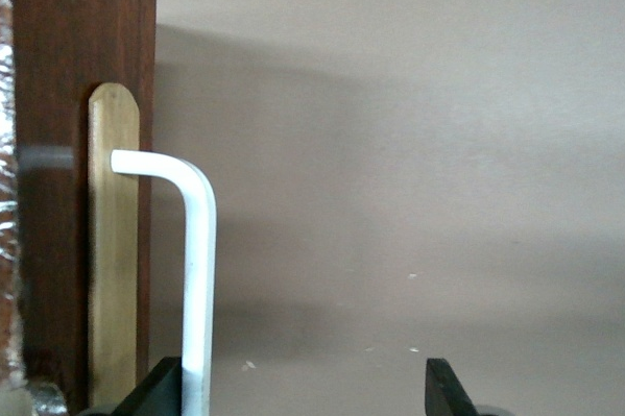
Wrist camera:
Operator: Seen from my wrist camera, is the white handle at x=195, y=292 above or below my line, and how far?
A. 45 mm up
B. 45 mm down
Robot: A.
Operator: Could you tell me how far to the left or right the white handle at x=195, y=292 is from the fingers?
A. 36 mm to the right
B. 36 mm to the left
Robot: B.
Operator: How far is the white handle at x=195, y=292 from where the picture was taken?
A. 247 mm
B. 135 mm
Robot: B.
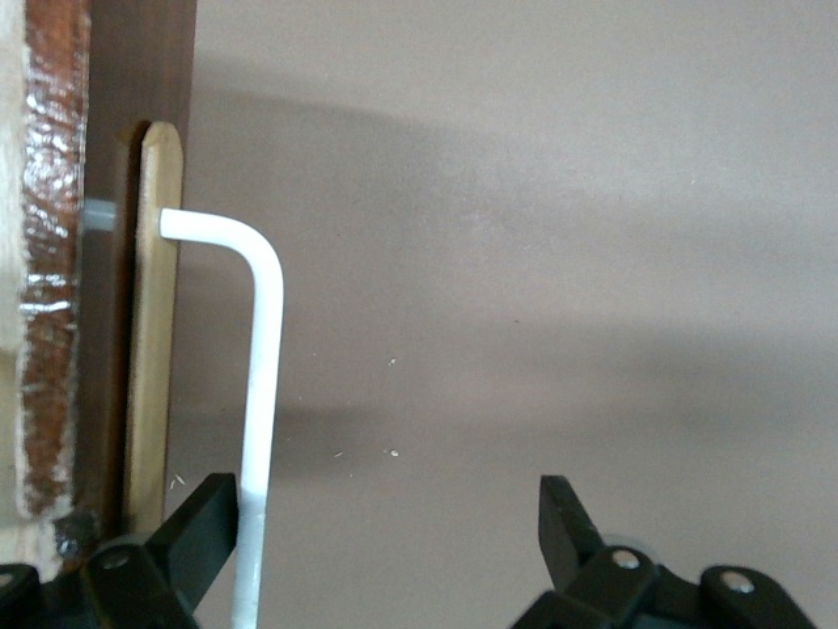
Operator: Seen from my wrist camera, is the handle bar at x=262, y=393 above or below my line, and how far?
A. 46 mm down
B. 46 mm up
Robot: B.
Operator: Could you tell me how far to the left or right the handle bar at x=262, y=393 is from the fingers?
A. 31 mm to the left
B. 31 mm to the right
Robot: A.
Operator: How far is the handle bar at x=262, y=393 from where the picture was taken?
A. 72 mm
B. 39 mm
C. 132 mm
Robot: C.
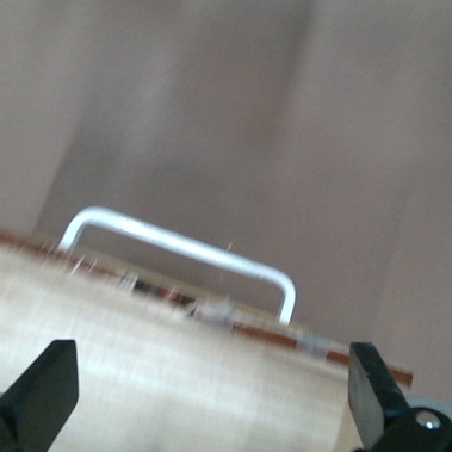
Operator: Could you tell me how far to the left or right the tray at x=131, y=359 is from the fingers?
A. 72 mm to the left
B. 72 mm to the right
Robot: A.
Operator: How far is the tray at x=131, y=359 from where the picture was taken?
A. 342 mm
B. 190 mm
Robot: A.
